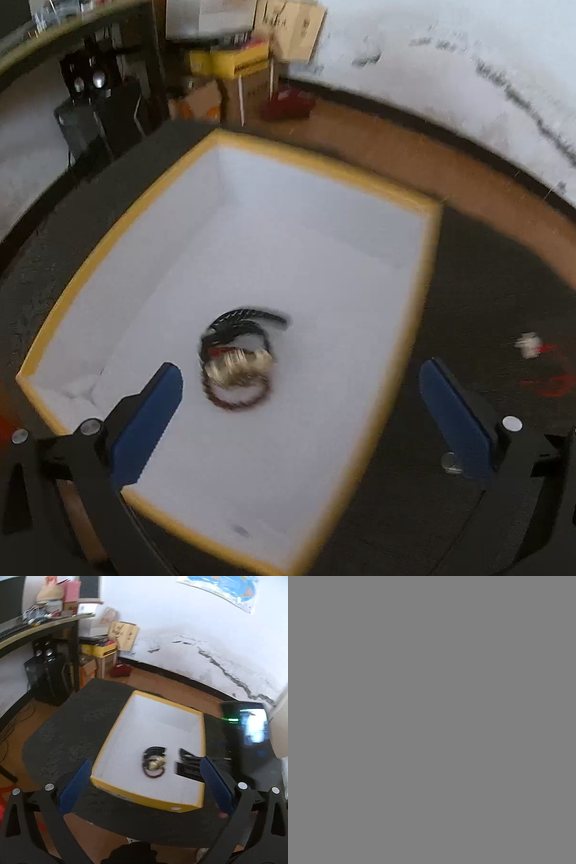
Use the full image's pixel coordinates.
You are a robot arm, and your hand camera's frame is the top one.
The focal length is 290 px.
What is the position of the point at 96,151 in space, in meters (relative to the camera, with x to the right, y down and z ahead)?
(-0.735, -0.509, 0.845)

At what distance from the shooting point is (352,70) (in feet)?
3.82

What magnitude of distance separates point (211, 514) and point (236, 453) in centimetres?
7.0

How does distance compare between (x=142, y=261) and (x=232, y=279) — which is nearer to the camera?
(x=142, y=261)

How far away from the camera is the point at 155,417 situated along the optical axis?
0.09 m

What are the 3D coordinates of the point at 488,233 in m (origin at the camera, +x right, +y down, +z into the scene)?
(0.313, -0.085, 0.374)

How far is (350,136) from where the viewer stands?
3.999ft

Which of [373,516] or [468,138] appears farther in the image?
[468,138]

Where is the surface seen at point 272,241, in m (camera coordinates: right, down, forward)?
(-0.019, -0.055, 0.347)

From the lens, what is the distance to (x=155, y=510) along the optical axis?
198 mm

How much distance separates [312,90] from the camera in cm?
136.7

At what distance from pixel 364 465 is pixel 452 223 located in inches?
13.67

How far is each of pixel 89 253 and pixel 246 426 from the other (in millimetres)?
313

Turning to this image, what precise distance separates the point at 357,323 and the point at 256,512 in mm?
217

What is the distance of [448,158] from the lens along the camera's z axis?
118.7cm

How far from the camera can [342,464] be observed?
23.1cm

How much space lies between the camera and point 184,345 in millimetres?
284

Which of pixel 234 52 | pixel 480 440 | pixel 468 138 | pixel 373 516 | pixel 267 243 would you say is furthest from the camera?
pixel 468 138

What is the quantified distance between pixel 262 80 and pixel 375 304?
127.9cm

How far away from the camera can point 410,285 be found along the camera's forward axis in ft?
1.03

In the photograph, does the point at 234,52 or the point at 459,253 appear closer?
the point at 459,253

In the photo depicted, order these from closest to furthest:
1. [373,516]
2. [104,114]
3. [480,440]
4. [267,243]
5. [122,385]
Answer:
[480,440]
[373,516]
[122,385]
[267,243]
[104,114]

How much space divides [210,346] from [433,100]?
4.899 ft
